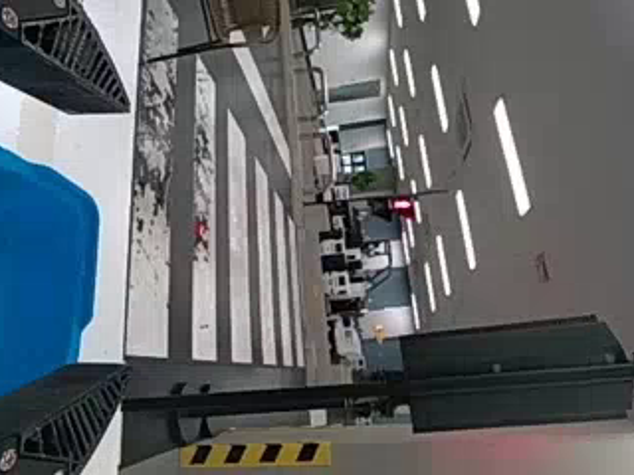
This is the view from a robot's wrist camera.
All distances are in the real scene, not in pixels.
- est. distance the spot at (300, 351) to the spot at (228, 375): 2.89 m
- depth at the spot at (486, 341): 1.57 m
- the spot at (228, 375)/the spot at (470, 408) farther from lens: the spot at (228, 375)
